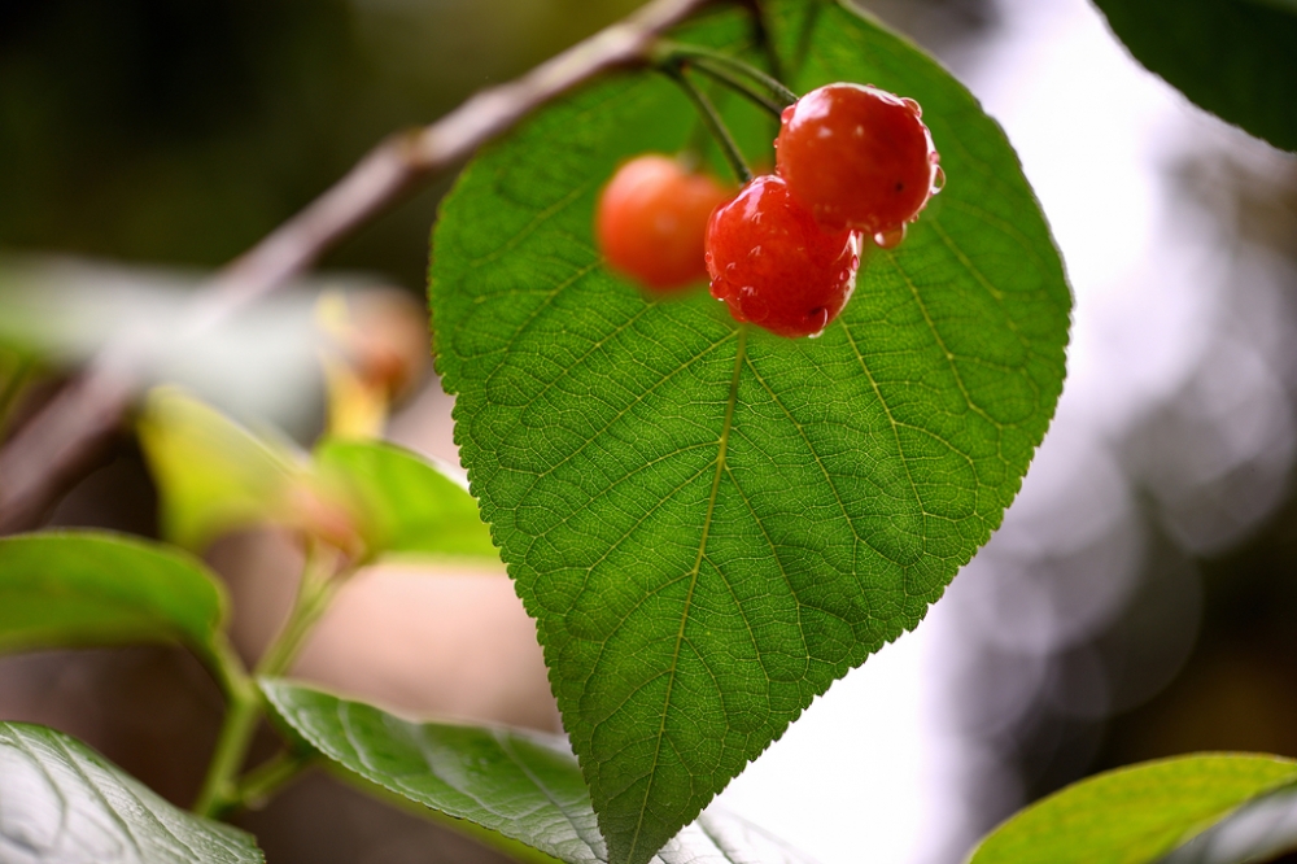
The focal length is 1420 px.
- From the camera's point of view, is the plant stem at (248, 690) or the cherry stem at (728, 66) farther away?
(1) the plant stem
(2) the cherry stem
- 1
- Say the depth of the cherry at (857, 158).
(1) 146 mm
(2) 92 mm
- 2
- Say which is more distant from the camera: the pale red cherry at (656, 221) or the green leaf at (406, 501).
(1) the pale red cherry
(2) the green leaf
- 2
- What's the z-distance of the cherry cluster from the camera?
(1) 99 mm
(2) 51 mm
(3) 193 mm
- 1
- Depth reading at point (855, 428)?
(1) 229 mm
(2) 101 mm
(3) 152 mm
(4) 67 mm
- 2
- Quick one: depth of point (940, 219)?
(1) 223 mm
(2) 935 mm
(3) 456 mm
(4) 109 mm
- 4
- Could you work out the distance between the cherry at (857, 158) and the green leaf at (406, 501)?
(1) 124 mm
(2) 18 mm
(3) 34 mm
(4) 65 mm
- 4
